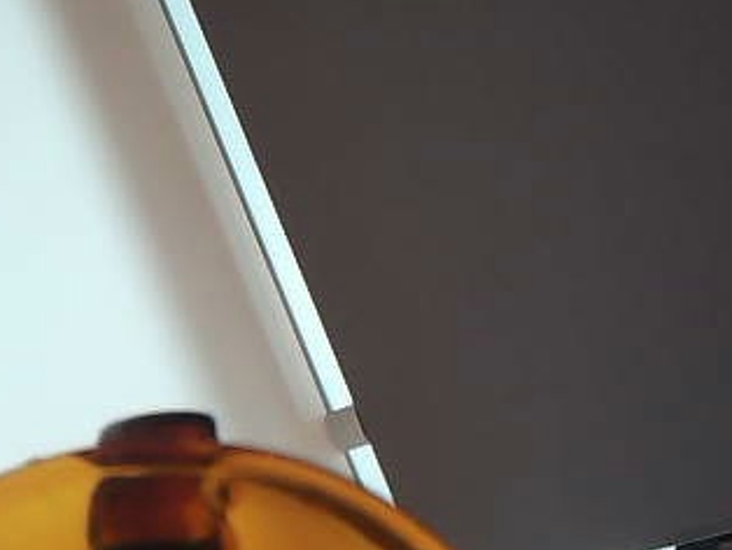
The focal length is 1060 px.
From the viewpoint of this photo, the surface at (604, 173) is 48.0 cm away.
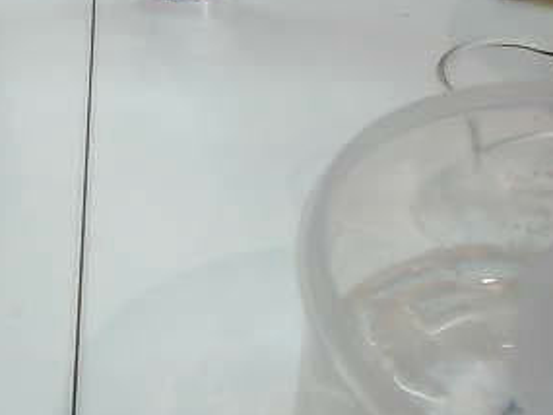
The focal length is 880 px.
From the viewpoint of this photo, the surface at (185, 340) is 26.6 cm away.
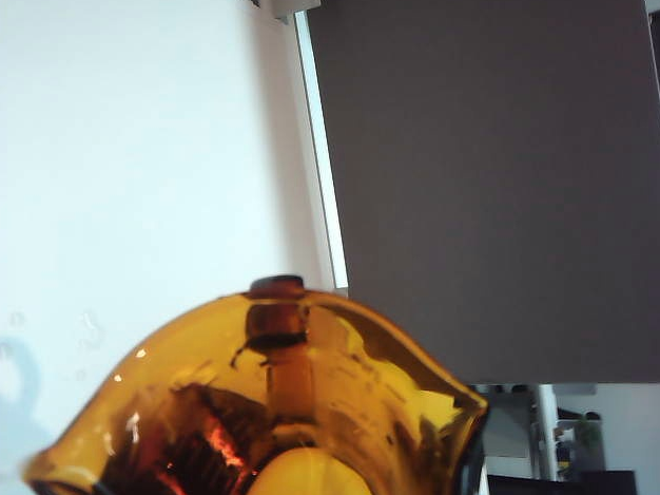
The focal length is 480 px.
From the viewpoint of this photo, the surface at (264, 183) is 46.1 cm away.
